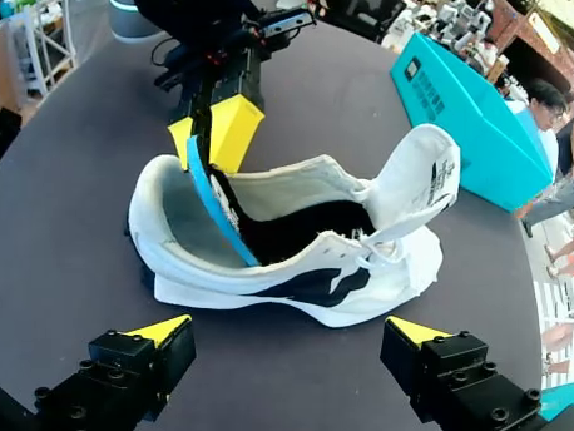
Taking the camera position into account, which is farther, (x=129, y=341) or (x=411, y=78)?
(x=411, y=78)

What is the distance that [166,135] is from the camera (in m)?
0.284

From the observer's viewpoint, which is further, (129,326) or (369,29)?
(369,29)

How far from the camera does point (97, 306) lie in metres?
0.176

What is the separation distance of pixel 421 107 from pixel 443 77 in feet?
0.255

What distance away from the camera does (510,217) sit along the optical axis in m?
0.444

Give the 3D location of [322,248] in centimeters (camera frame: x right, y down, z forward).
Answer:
(2.0, 1.8, 14.3)

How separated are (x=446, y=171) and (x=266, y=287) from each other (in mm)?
125

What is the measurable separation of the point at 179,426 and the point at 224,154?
0.687 ft

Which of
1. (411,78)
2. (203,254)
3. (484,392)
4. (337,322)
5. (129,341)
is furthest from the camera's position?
(411,78)

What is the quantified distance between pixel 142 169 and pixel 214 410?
0.246 meters

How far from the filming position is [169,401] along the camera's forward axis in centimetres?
15.8

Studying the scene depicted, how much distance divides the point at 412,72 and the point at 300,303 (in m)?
0.537

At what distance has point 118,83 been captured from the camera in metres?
0.310

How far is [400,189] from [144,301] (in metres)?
0.217

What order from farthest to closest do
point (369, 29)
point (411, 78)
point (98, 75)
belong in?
point (369, 29)
point (411, 78)
point (98, 75)

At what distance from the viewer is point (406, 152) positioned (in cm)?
15.0

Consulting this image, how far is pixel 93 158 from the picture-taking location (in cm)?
24.1

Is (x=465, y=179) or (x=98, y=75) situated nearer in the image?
(x=98, y=75)

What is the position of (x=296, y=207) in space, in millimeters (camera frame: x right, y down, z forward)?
(7, -6, 188)

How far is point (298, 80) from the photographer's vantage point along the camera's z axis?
41.9cm

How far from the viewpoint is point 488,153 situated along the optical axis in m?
0.329

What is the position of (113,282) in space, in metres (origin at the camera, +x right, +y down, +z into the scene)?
(-0.154, 0.058, 0.192)
